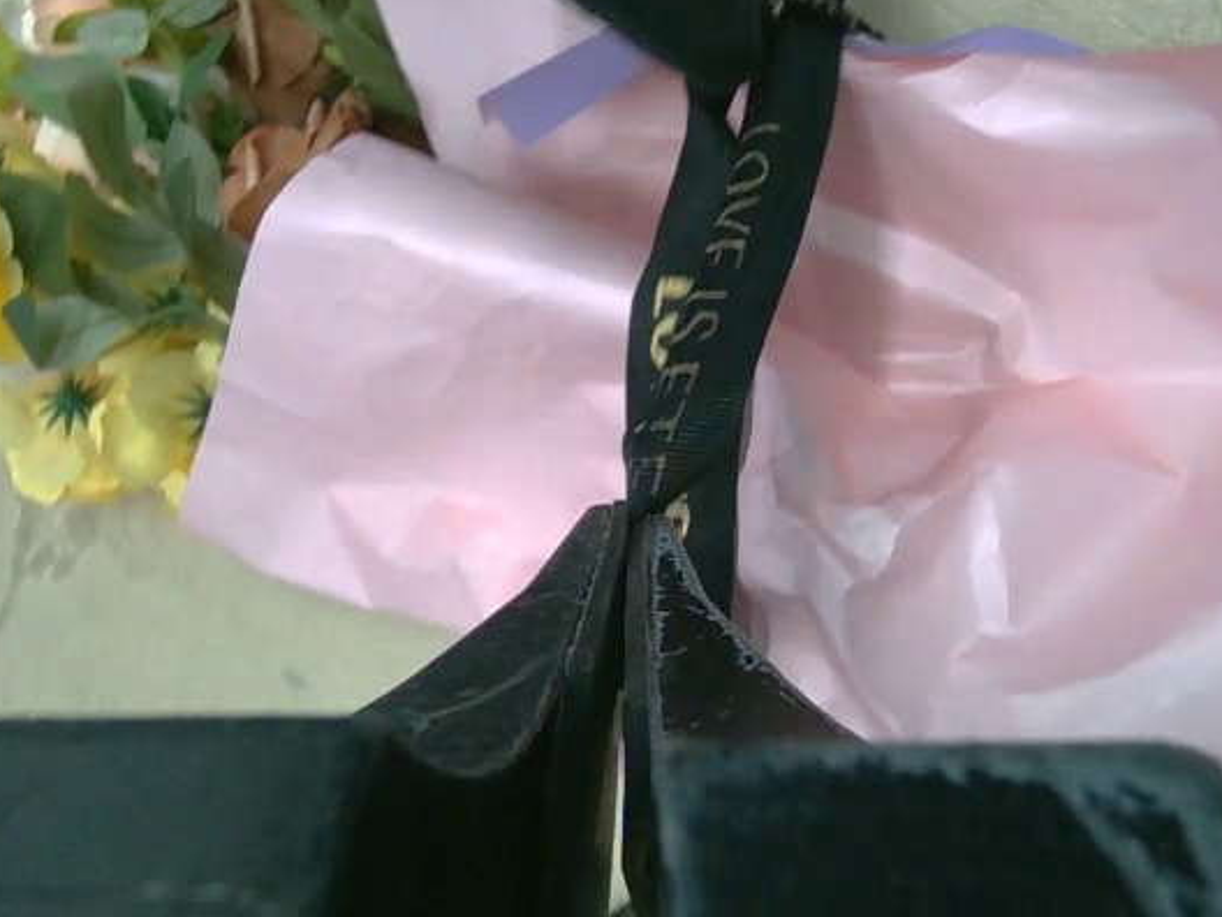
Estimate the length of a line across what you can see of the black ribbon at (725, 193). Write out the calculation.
True span ≈ 2.8 cm
Endpoints: (672, 182), (808, 212)
Span in pixels = √((808 − 672)² + (212 − 182)²) = 139 px
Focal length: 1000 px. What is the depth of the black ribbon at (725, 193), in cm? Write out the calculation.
Depth = focal length × true span ÷ span in pixels = 1000 × 2.8 ÷ 139 = 20.1 cm
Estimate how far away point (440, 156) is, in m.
0.277
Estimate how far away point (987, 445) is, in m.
0.204
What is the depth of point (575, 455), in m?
0.232
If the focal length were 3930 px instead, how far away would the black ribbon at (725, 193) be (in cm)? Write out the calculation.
Depth = focal length × true span ÷ span in pixels = 3930 × 2.8 ÷ 139 = 79.2 cm
